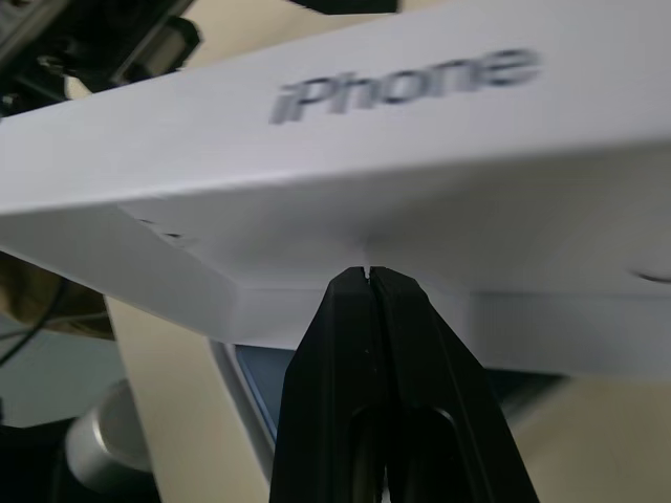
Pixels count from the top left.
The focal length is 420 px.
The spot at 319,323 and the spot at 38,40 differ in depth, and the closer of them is the spot at 319,323.
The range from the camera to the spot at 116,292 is 12 cm.
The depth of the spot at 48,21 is 12 cm.
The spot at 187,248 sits 13 cm from the camera.
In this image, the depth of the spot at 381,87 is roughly 6 cm.
